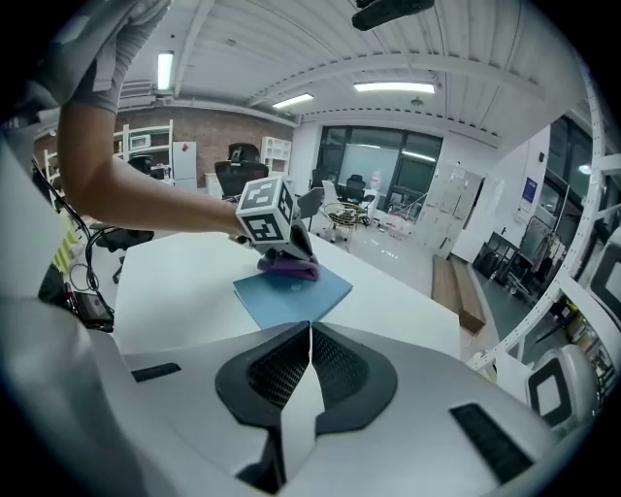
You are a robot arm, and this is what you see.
Prompt: What distance is the notebook located at (x=296, y=294) from the camera at (metres)? Roughly is fine.
Response: 0.28 metres, roughly.

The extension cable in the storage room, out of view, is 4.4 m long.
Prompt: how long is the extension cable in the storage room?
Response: The extension cable is 4.4 m long.

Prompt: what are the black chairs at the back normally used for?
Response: sitting at a desk

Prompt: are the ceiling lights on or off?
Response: on

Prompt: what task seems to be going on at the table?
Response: wiping a flat blue item with a purple cloth

